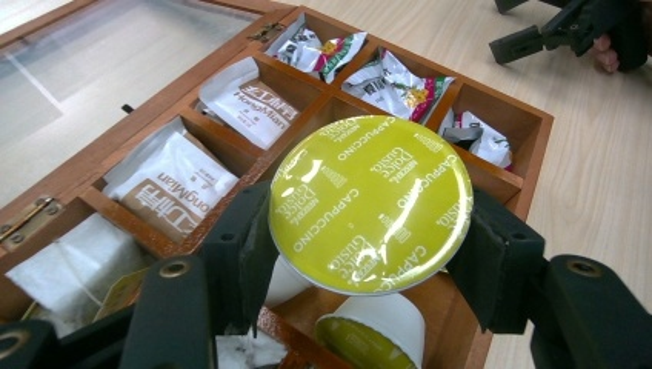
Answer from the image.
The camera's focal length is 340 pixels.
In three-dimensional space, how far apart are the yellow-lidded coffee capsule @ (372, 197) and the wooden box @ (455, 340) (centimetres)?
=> 10.8 cm
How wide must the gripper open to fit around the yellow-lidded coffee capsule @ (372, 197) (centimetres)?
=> 5.3 cm
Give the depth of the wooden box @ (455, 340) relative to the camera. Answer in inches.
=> 6.1 in
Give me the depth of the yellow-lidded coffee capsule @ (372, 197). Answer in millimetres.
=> 88 mm
